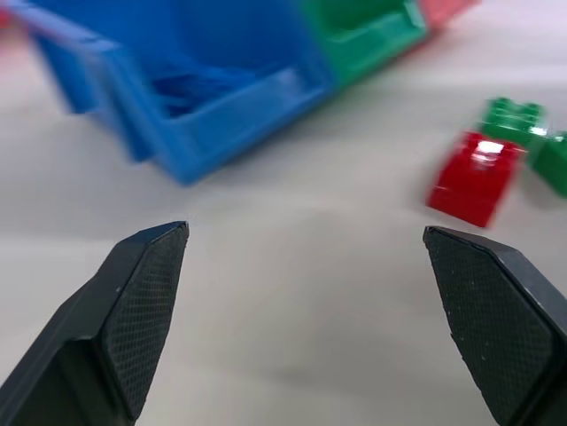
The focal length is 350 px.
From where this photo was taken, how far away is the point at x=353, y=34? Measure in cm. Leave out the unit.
24.1

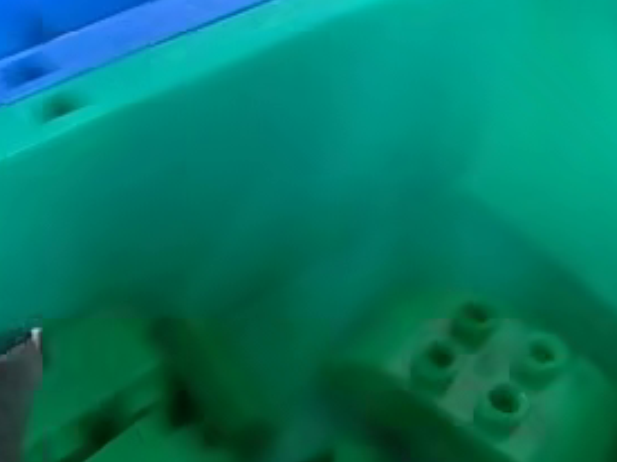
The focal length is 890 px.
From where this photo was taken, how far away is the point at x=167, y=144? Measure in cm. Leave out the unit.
15.4

